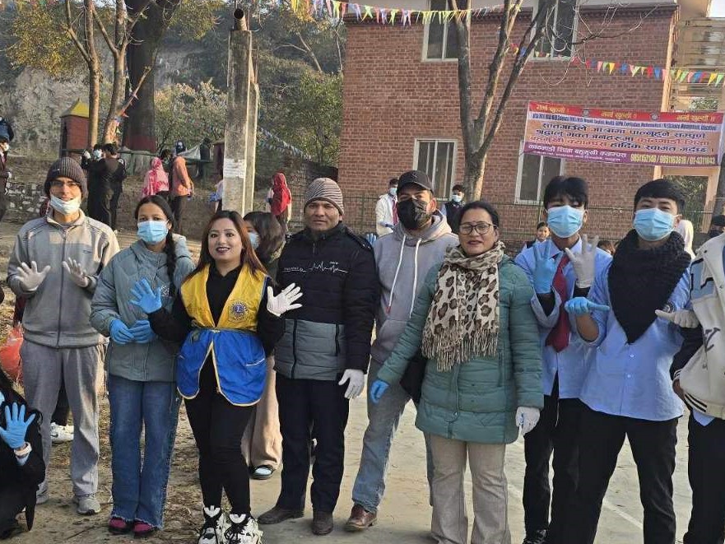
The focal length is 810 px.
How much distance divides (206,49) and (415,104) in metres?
21.9

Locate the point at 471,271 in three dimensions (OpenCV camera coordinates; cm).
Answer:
(50, 0, 381)

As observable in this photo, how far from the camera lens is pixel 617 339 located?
3625 millimetres

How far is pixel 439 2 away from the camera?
1769cm

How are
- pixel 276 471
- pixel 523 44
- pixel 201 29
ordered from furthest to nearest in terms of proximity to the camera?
pixel 201 29, pixel 523 44, pixel 276 471

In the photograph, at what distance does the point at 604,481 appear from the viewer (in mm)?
3659

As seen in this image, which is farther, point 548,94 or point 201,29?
point 201,29

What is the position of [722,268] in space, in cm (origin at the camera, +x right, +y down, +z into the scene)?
(136, -1, 325)

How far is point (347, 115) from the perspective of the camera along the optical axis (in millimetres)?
18571

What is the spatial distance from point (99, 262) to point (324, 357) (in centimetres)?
137

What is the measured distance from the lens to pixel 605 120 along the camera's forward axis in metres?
15.4

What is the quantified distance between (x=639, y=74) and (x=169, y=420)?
15.0 meters

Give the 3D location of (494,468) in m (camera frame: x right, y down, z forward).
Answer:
(0.60, 0.90, 3.78)

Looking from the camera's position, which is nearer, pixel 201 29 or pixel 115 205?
pixel 115 205

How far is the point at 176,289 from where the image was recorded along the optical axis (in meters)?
4.06

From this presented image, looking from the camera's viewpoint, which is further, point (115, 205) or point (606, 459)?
point (115, 205)

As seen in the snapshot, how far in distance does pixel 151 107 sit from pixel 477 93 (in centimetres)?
789

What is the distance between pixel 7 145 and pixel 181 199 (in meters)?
3.40

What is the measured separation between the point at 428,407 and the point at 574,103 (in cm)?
1462

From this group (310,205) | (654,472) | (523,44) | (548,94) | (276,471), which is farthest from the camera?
(548,94)

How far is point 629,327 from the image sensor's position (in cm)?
358

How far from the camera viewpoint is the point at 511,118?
1780cm

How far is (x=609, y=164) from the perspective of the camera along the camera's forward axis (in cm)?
1691
